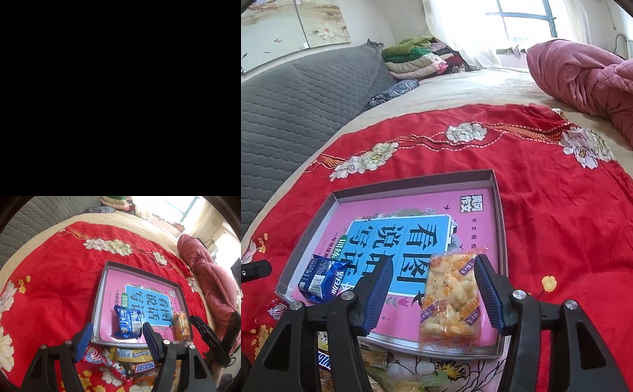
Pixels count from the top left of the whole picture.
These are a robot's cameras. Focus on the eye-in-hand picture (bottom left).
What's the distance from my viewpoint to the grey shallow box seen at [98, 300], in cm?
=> Roughly 20.7 cm
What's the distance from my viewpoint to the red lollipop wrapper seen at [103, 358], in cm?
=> Roughly 14.1 cm
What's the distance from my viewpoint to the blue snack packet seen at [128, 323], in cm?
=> Roughly 18.3 cm
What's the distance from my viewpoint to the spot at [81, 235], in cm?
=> Roughly 33.5 cm
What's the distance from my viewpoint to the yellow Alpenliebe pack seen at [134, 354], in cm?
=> Roughly 15.9 cm
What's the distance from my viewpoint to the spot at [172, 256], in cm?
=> Roughly 47.2 cm
